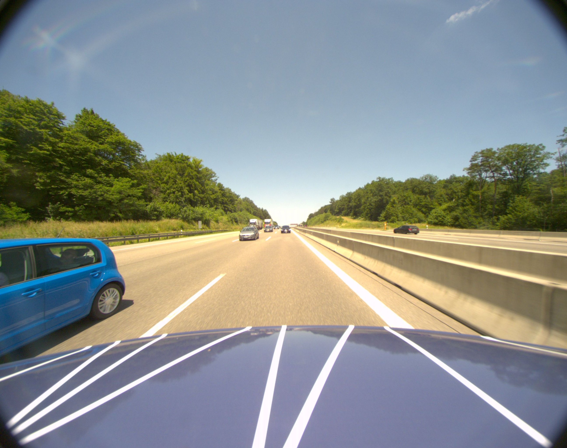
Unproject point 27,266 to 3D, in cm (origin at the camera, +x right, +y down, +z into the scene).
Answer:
(-343, 53, 265)

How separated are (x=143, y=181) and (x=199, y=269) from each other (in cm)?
3938

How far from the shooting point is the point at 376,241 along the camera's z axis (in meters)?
10.2

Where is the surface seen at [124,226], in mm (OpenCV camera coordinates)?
(-21273, 60, 26428)

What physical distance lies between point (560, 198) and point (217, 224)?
78.0 metres

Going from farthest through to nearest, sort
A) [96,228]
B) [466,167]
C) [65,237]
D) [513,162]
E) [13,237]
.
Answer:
[466,167] > [513,162] > [96,228] > [65,237] > [13,237]

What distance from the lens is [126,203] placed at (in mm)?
31917

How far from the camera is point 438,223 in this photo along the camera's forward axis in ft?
195

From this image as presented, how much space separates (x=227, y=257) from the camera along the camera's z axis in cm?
1055

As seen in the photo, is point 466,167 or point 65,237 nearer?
point 65,237

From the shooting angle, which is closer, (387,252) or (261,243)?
(387,252)

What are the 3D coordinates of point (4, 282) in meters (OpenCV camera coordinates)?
(-3.90, 0.77, 2.77)

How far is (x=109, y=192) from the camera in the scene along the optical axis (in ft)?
96.3

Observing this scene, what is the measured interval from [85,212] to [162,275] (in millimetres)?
31612

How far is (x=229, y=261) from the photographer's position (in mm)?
9521

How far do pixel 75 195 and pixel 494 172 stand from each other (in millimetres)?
87360

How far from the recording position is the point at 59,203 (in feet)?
93.7

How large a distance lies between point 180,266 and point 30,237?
18411 millimetres

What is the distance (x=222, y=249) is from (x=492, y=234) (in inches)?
1191

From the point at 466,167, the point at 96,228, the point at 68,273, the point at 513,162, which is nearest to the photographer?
the point at 68,273

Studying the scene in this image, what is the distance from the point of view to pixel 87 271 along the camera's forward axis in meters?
3.50

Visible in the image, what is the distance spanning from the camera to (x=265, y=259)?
9.49 m

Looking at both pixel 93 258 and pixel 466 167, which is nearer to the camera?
pixel 93 258
